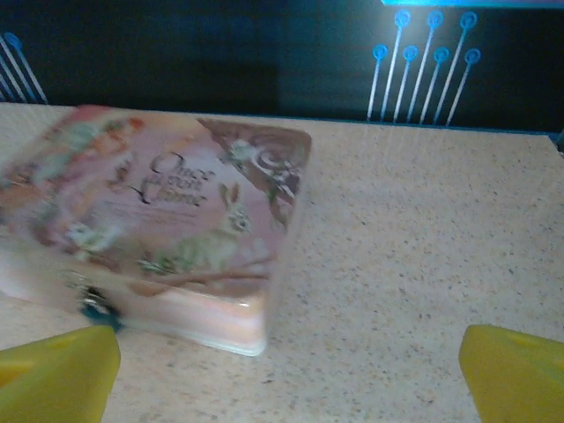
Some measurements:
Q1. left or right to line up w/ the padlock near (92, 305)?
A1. Left

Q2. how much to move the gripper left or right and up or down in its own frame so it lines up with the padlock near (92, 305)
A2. Left: 0.133 metres; down: 0.088 metres

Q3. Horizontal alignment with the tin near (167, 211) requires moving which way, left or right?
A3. Left

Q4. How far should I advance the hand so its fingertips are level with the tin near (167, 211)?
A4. 0.153 metres

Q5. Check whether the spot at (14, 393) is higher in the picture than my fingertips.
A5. No

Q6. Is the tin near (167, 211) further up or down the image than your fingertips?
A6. Up

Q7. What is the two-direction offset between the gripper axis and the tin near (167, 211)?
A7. Left: 0.084 metres; down: 0.034 metres

